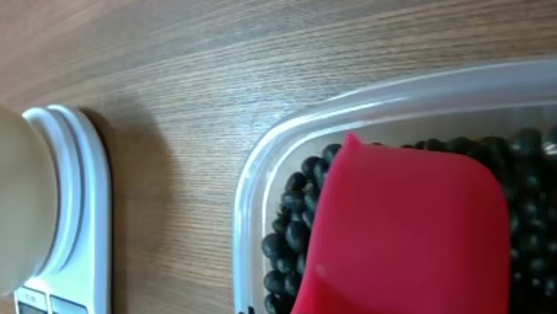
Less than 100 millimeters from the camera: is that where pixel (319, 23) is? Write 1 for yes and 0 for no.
0

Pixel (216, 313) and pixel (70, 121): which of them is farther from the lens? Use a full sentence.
Of pixel (216, 313) and pixel (70, 121), the one sitting further away is pixel (70, 121).

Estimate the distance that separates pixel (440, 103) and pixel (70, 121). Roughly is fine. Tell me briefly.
The estimated distance from pixel (70, 121) to pixel (440, 103) is 319 millimeters.

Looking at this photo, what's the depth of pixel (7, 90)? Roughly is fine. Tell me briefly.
The camera's distance to pixel (7, 90) comes out to 526 millimeters.

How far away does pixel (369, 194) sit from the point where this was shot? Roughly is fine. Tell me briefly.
The camera sees pixel (369, 194) at a depth of 132 millimeters.

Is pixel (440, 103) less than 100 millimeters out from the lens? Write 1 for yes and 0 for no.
0

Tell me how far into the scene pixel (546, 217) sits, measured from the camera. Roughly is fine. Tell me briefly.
The range from the camera to pixel (546, 217) is 145 millimeters.

